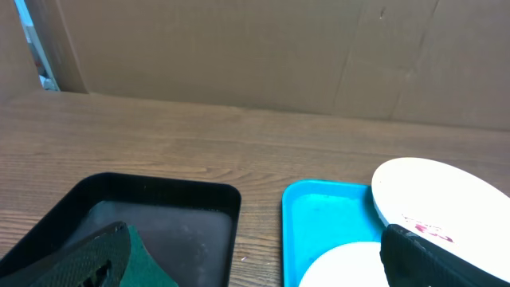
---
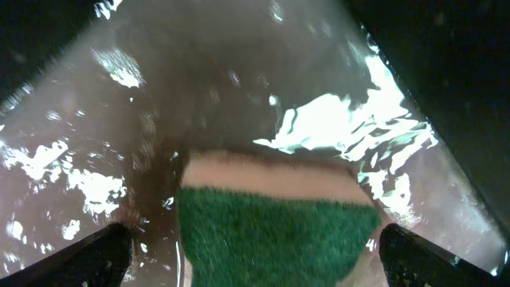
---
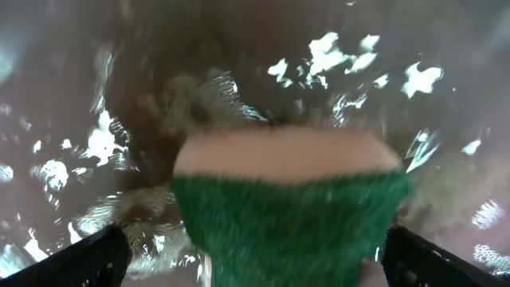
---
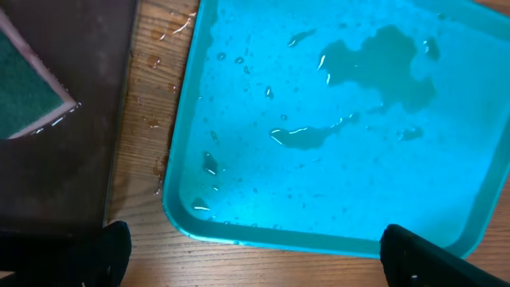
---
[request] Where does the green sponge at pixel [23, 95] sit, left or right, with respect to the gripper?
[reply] Left, that's it.
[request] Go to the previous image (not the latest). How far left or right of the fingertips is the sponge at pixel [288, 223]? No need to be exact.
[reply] 1 centimeter right, more or less.
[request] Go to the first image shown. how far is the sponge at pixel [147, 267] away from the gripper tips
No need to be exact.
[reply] 20 centimeters.
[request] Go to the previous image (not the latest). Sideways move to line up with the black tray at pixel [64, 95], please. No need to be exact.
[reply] 5 centimeters left, more or less.
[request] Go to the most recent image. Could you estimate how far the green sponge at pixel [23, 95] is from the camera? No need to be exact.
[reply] Around 19 centimeters.
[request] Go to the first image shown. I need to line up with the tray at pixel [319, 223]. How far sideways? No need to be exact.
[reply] About 8 centimeters right.
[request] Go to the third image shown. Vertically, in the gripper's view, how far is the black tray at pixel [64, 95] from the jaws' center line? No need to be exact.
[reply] Approximately 5 centimeters up.
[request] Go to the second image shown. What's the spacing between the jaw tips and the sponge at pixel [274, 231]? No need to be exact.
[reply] About 1 centimeter.
